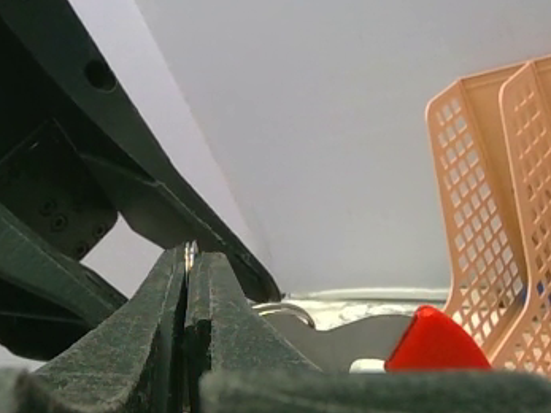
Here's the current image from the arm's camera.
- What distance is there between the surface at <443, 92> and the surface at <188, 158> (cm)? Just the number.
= 45.1
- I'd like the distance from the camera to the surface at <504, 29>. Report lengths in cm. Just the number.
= 64.7
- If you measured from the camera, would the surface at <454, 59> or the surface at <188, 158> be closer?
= surface at <454, 59>
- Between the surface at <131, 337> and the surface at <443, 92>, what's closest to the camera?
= surface at <131, 337>
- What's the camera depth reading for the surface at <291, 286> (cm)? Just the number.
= 107.2
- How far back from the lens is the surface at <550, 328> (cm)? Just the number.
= 62.3
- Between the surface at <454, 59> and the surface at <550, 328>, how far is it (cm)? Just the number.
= 29.3
